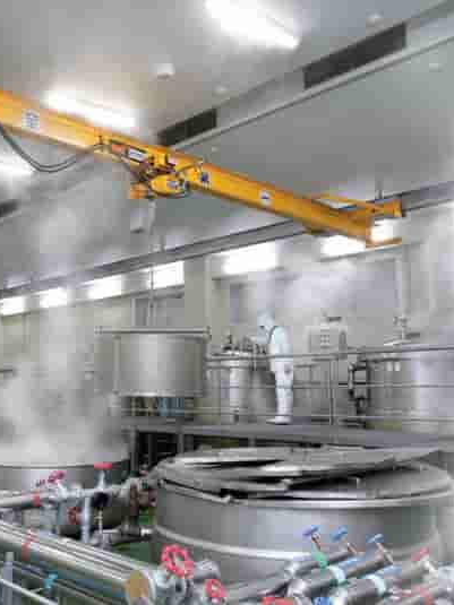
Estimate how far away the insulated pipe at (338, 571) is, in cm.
128.5
